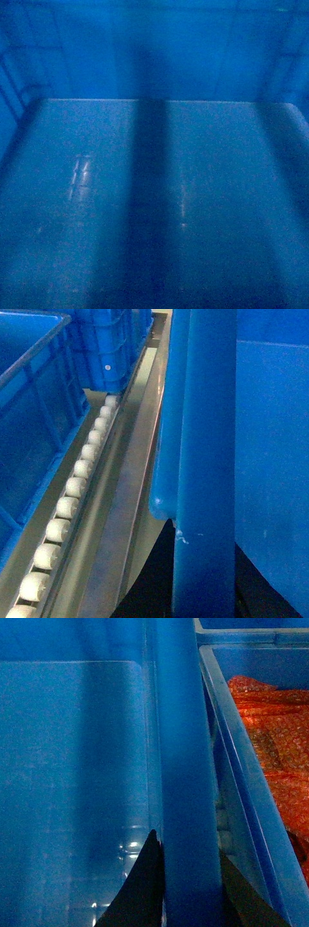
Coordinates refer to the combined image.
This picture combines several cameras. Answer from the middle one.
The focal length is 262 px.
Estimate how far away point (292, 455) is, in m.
0.24
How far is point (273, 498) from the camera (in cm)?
23.0
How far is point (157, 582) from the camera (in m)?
0.07
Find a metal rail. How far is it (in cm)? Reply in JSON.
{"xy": [142, 470], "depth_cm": 35.3}
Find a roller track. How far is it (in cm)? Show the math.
Position in the image: (76, 486)
Endpoints: (57, 504), (78, 514)
Size in pixels = sqrt((78 - 57)**2 + (514 - 504)**2) = 23 px
Actual size ~ 3.1 cm
Depth = focal length * actual size / size in pixels = 262 * 3.1 / 23 = 35.3 cm
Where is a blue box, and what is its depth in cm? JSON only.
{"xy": [13, 425], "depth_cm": 29.9}
